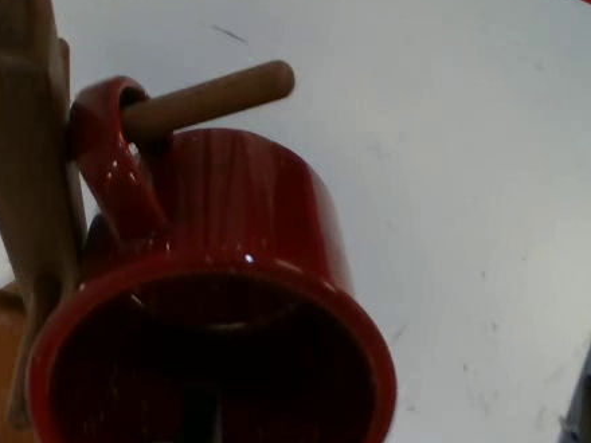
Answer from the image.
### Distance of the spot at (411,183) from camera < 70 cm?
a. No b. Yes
b.

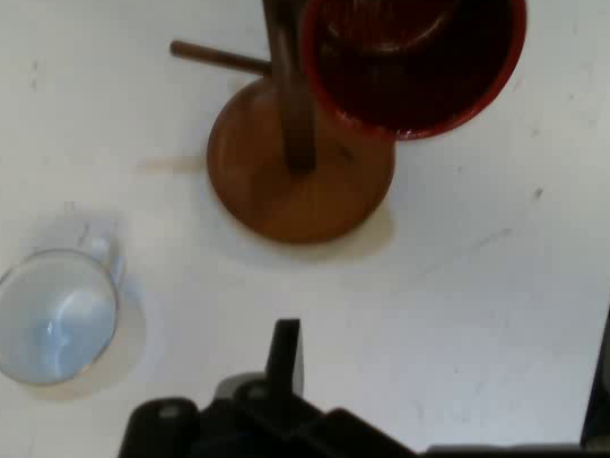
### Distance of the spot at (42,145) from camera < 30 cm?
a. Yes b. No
b.

